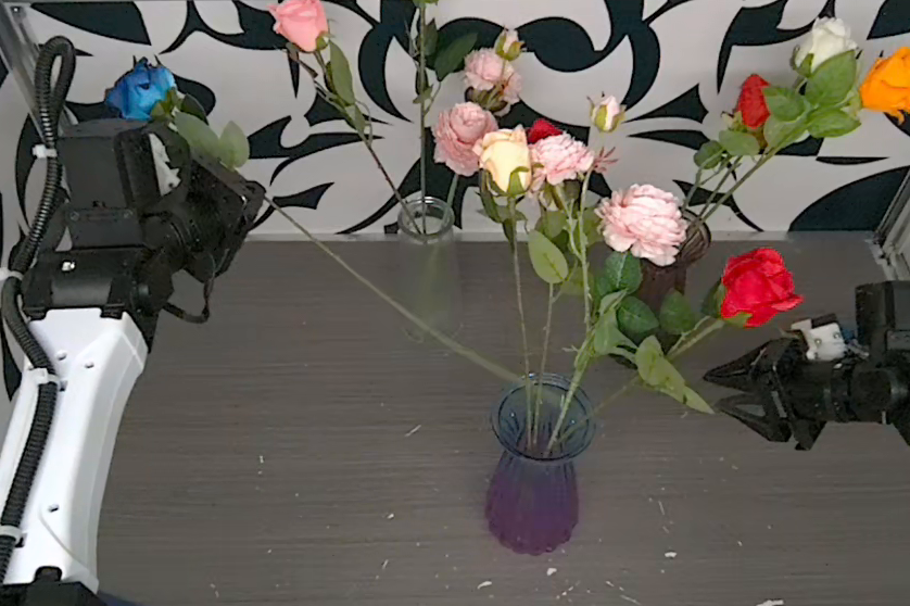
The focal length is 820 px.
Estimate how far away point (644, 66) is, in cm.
108.2
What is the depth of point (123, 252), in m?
0.556
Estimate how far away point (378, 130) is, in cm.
114.0
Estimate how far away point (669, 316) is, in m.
0.674
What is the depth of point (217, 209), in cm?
69.8
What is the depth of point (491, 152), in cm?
69.7
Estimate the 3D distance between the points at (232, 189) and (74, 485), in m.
0.302
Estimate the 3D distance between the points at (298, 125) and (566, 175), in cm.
54.4
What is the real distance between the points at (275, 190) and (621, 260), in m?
0.672
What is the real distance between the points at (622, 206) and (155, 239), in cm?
37.8
